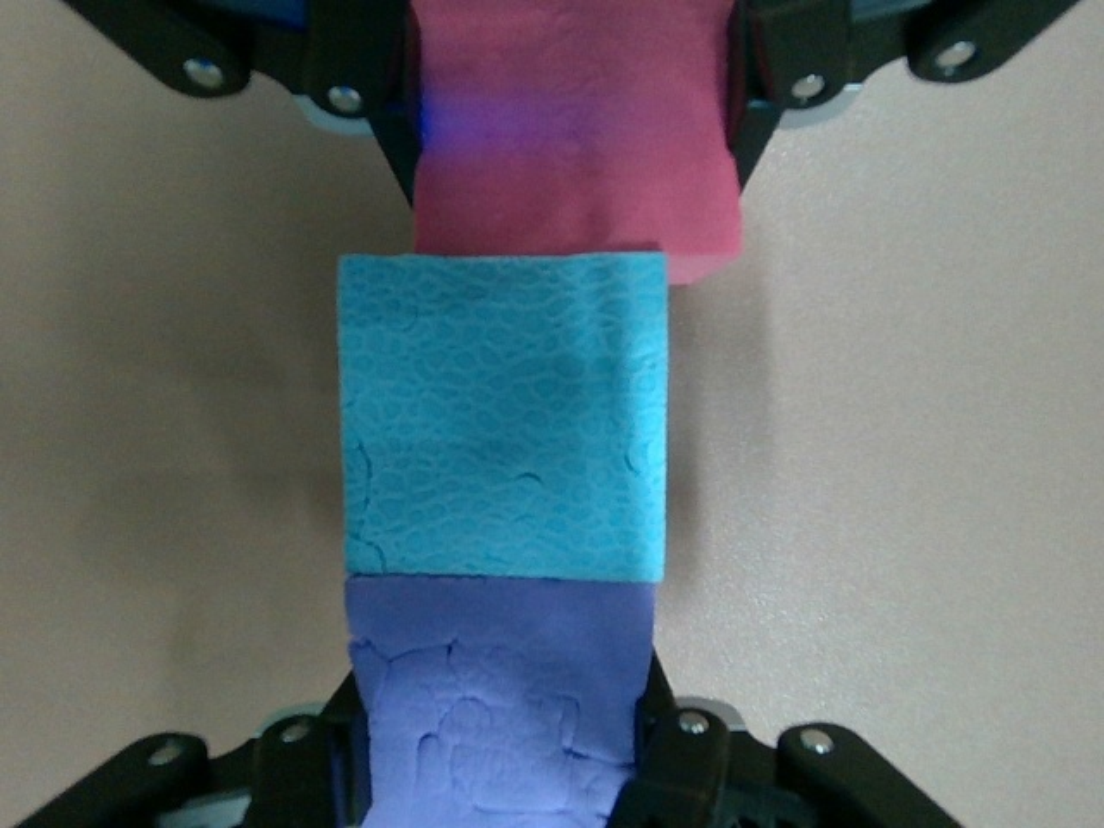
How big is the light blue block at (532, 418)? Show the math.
True size ≈ 5.7 cm
Endpoints: (344, 418), (664, 418)
Apparent size = 664 − 344 = 320 px
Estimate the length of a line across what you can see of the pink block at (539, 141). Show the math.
True size ≈ 5.3 cm
Endpoints: (425, 141), (725, 141)
Apparent size = 725 − 425 = 300 px
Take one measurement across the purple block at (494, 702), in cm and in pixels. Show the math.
True size ≈ 4.9 cm
Endpoints: (364, 702), (635, 702)
Apparent size = 635 − 364 = 271 px
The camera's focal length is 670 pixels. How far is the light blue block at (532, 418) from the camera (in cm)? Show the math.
Distance from the camera = focal length × true size / apparent size = 670 × 5.7 / 320 = 11.9 cm
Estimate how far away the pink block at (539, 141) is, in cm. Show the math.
Distance from the camera = focal length × true size / apparent size = 670 × 5.3 / 300 = 11.8 cm
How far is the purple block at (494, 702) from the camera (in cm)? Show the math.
Distance from the camera = focal length × true size / apparent size = 670 × 4.9 / 271 = 12.1 cm
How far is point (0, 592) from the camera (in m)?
0.194
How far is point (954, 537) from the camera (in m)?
0.174
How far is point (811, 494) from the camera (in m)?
0.176
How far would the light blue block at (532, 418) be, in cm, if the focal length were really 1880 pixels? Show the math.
Distance from the camera = focal length × true size / apparent size = 1880 × 5.7 / 320 = 33.5 cm
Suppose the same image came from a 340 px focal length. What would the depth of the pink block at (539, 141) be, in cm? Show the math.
Distance from the camera = focal length × true size / apparent size = 340 × 5.3 / 300 = 6.0 cm
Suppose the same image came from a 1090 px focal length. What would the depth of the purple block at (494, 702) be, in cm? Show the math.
Distance from the camera = focal length × true size / apparent size = 1090 × 4.9 / 271 = 19.7 cm
